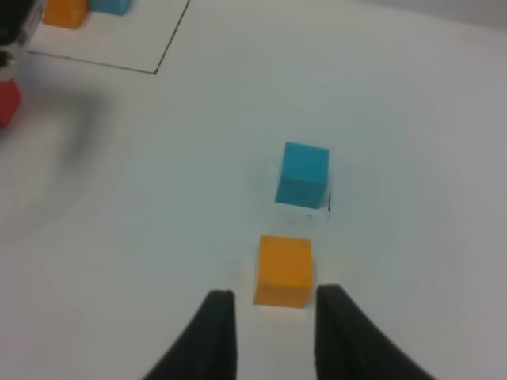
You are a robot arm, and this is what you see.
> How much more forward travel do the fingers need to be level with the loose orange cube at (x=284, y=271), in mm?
200 mm.
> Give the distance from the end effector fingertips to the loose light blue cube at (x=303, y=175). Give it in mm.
297 mm.
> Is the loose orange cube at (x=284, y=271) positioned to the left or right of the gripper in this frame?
Right.
